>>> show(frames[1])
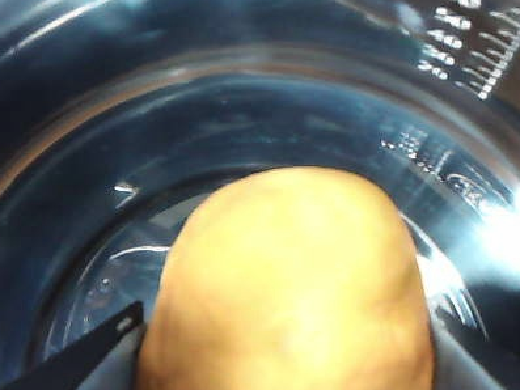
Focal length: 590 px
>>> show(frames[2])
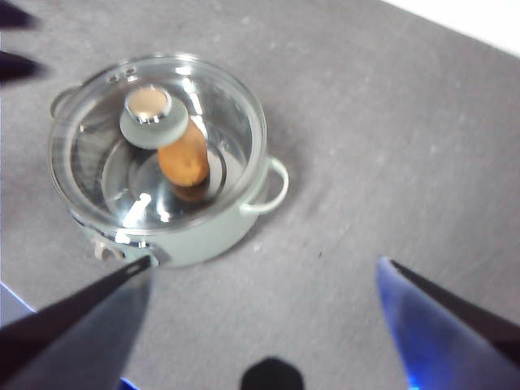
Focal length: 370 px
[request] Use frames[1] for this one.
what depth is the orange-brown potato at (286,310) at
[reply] The depth is 0.095 m.
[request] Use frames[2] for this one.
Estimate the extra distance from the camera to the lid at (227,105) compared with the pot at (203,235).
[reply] The lid at (227,105) is farther by 0.077 m.
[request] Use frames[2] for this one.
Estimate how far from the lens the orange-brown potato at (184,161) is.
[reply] Looks like 0.443 m.
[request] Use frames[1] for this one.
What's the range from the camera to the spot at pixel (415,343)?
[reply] 0.106 m, roughly.
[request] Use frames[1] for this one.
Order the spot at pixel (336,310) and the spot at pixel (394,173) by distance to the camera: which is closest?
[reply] The spot at pixel (336,310) is nearer the lens.
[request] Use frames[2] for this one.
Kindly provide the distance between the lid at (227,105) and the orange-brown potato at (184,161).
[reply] My estimate is 0.094 m.
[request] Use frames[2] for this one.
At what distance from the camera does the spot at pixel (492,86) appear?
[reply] Close to 0.627 m.
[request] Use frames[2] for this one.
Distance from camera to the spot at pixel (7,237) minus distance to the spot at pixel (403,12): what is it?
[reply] -0.210 m, approximately.
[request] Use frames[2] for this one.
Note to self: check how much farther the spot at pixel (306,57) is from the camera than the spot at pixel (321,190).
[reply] 0.111 m.
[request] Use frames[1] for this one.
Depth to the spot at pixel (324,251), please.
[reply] Its depth is about 0.100 m.
